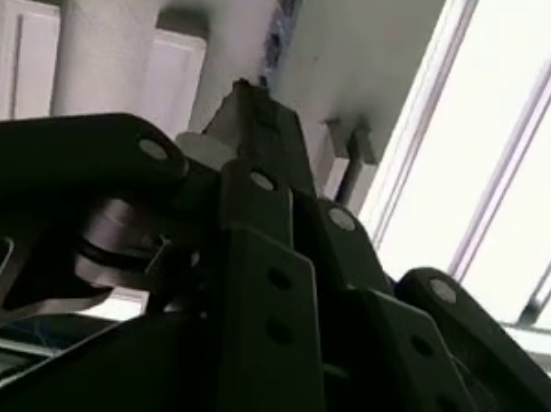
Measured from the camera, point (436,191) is 11.2 inches away.
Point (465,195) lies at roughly 11.3 inches from the camera.
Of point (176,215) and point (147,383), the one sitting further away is point (176,215).
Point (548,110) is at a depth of 10.5 inches.
